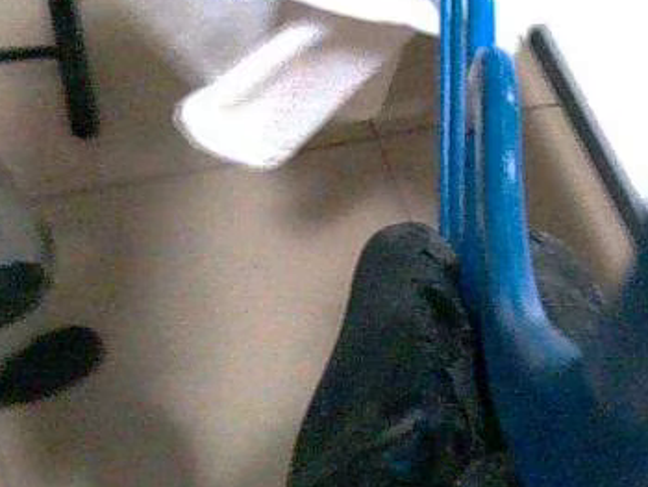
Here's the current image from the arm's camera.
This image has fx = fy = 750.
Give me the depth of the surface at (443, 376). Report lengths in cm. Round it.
Around 6 centimetres.

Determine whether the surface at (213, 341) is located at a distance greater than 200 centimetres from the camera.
No.

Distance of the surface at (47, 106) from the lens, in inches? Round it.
Around 38 inches.

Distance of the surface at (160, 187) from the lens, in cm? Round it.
Around 94 centimetres.

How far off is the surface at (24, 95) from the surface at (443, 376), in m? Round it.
Around 0.99 metres.

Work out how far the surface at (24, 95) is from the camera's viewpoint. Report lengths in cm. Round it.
Around 96 centimetres.

